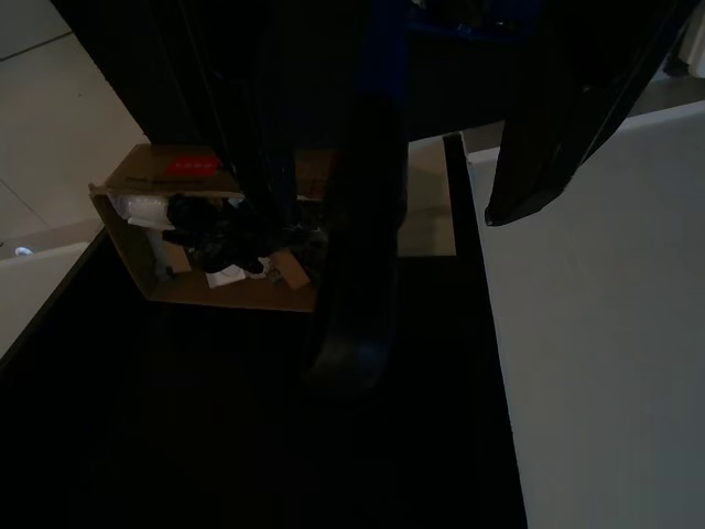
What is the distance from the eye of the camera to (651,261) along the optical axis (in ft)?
1.570

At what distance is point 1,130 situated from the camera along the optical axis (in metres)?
0.827

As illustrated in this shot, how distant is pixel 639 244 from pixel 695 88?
1.056ft

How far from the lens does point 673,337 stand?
0.415m

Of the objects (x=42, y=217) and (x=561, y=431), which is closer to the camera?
(x=561, y=431)

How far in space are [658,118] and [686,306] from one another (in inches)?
13.82

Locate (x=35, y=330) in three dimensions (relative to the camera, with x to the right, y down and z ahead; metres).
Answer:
(-0.547, 0.101, 0.742)

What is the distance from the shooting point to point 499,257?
1.799 feet

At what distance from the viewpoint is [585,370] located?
418mm

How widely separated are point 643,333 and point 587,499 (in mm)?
178

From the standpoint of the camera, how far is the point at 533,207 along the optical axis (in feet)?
0.308

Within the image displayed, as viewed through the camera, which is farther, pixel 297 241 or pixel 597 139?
pixel 297 241

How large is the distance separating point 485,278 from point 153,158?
0.628 m

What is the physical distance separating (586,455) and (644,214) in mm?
318

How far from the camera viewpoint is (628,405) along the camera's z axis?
1.269ft

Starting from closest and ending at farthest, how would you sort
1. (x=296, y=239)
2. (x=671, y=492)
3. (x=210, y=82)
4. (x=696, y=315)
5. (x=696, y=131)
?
(x=210, y=82), (x=671, y=492), (x=696, y=315), (x=696, y=131), (x=296, y=239)

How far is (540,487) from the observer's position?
1.184 feet

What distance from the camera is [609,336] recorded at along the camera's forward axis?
0.435 meters

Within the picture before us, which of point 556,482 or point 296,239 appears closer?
point 556,482

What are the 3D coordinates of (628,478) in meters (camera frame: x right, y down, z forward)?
(0.225, 0.168, 0.348)

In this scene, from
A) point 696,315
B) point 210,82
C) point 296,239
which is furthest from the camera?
point 296,239

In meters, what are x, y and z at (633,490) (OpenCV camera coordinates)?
(0.225, 0.175, 0.341)

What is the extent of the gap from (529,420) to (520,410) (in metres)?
0.012
